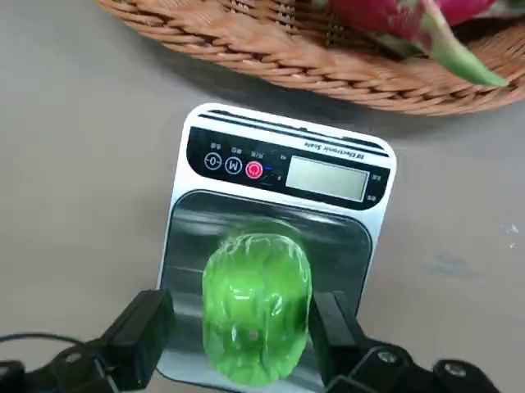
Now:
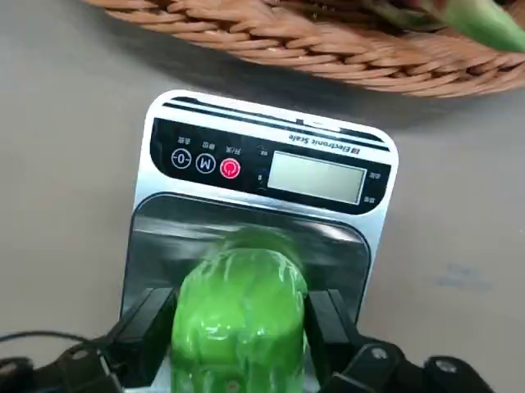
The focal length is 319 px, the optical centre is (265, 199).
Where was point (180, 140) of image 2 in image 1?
[213, 145]
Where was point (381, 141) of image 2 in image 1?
[382, 148]
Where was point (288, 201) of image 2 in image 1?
[302, 197]
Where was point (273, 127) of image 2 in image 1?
[292, 135]
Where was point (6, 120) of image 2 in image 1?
[63, 126]
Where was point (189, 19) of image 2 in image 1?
[229, 51]
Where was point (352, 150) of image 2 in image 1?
[357, 155]
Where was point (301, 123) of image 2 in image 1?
[315, 132]
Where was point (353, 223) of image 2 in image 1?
[357, 217]
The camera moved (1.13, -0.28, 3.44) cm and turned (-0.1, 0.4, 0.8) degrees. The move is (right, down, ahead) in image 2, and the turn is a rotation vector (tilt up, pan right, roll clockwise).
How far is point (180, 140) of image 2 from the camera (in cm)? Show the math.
Match in image 1: (213, 145)
Lens distortion: small
With the camera's turn undone = (213, 145) rotated by (0.1, -0.4, -0.8) degrees = (210, 145)
Shift in x = 210 − 180 = 30 px
Pixels from centre = 210 − 265 = -55 px
Depth = (focal length × move right − pixels from centre × move ahead) ÷ shift = (319 × 1.13 − (-55) × 3.44) ÷ 30 = (360.47 − (-189.2)) ÷ 30 = 549.67 ÷ 30 = 18.3 cm
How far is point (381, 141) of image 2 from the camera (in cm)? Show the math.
Match in image 1: (382, 148)
Lens distortion: small
With the camera's turn undone = (382, 148) rotated by (0.1, -0.4, -0.8) degrees = (379, 146)
Shift in y = 146 − 141 = 5 px, too small to triangulate
Depth ≈ 18.0 cm
